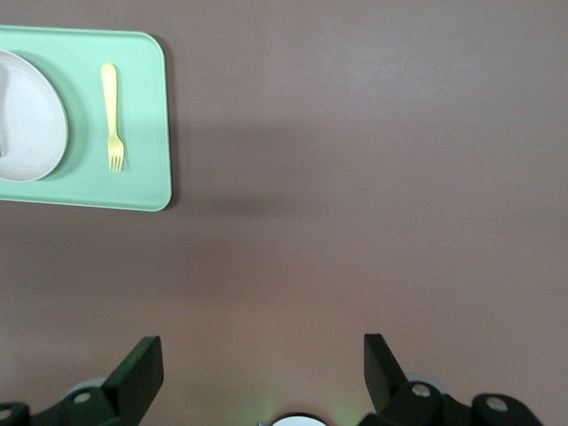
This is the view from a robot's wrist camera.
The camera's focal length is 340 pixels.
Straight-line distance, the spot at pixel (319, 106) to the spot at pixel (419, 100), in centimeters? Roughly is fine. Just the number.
14
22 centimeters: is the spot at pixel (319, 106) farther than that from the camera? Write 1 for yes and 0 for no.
1
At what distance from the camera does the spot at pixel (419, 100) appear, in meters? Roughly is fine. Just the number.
0.48
